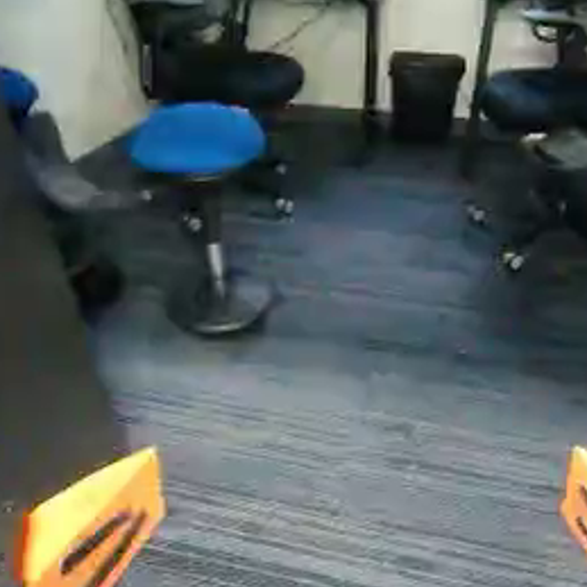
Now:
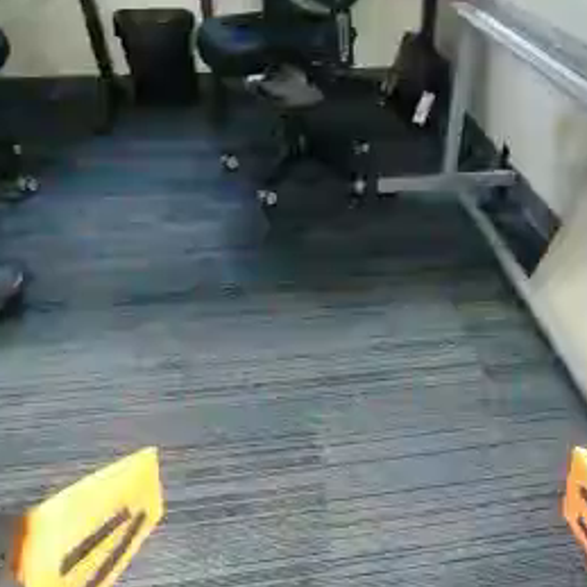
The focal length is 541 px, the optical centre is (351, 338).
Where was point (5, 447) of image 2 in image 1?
[228, 469]
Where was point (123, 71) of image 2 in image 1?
[386, 108]
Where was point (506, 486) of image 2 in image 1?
out of view
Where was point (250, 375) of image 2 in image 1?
[477, 461]
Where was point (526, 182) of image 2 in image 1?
out of view
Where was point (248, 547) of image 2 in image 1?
out of view
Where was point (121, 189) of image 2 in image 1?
[366, 224]
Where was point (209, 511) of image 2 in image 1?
out of view
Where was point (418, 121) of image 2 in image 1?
out of view
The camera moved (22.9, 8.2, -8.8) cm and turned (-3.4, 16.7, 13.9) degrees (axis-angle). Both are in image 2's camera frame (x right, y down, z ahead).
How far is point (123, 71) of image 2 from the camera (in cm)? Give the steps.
Match in image 1: (386, 108)
Lens distortion: small
Corrected for the turn = (386, 108) rotated by (3.4, -16.7, -13.9) degrees = (161, 77)
Parallax in x = 161 − 123 = 38 px
Pixels from centre = 161 − 351 = -190 px
Depth = (focal length × move right − pixels from centre × move ahead) / parallax = (541 × 22.9 − (-190) × (-8.8)) / 38 = (12388.9 − 1672) / 38 = 10716.9 / 38 = 282.0 cm
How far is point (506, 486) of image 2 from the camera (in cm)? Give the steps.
Match in image 1: out of view, so can't triangulate
Depth by eye ≈ 115.4 cm
